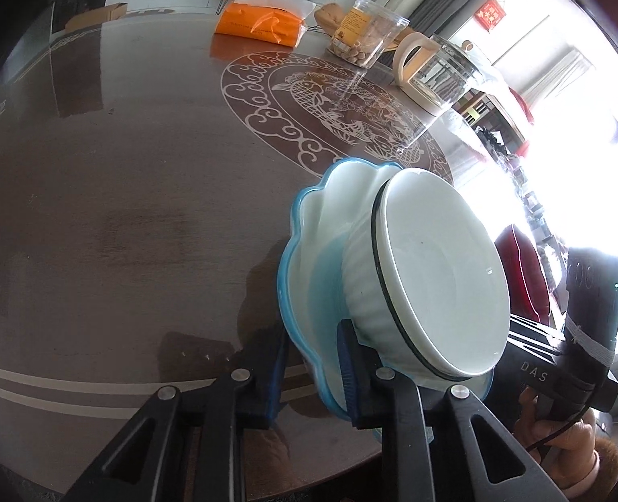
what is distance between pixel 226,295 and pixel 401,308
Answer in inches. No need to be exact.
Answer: 4 in.
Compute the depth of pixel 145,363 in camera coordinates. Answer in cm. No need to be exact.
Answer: 10 cm.
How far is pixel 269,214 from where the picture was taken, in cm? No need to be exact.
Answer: 16 cm.
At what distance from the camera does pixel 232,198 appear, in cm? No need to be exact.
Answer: 16 cm.
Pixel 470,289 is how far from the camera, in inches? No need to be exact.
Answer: 5 in.
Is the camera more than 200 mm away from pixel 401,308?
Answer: No.
